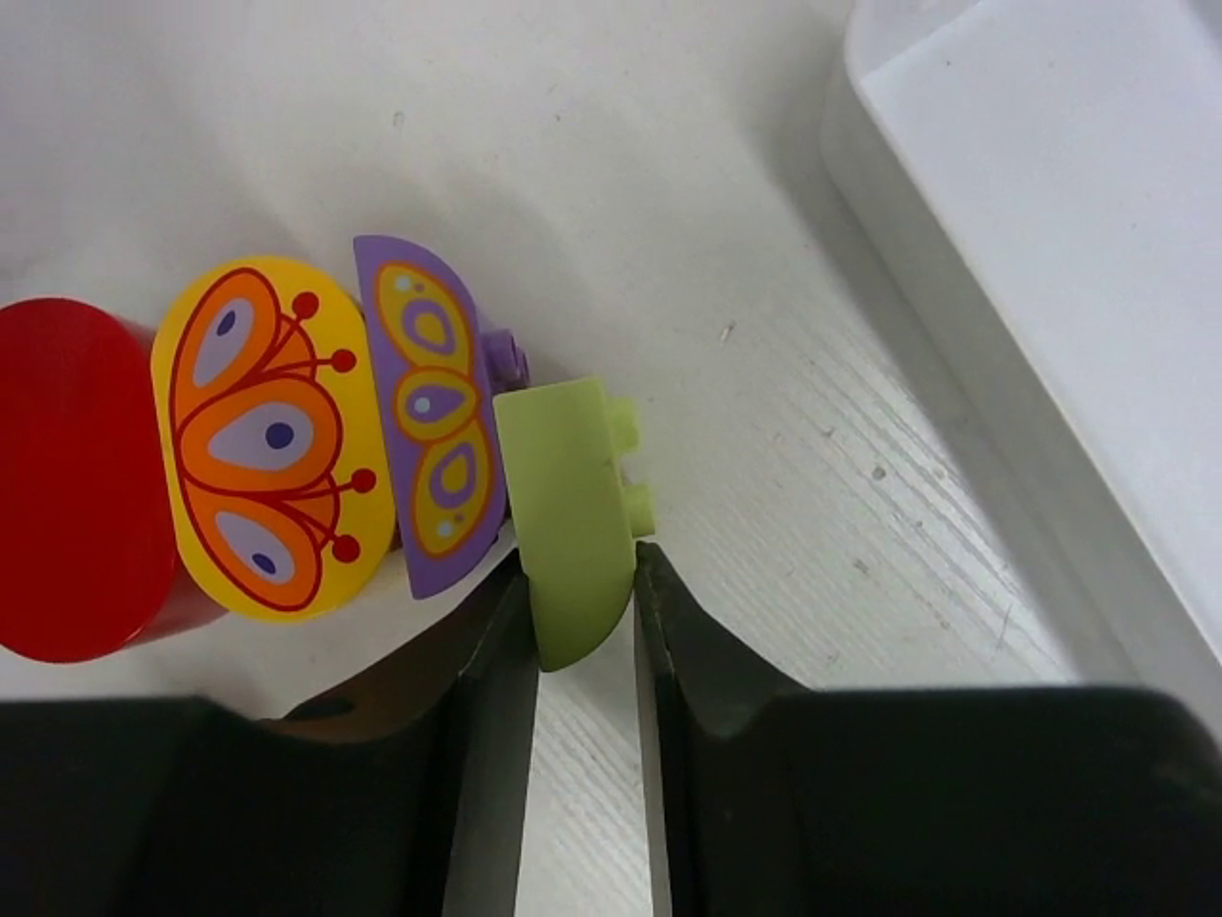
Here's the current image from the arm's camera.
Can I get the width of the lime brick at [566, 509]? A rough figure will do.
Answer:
2 centimeters.
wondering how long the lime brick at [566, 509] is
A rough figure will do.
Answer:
4 centimeters.
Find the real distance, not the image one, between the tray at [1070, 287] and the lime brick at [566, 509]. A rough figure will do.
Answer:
11 centimeters.
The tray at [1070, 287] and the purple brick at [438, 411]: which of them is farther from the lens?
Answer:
The tray.
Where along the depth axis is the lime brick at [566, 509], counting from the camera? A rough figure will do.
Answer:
13 centimeters.
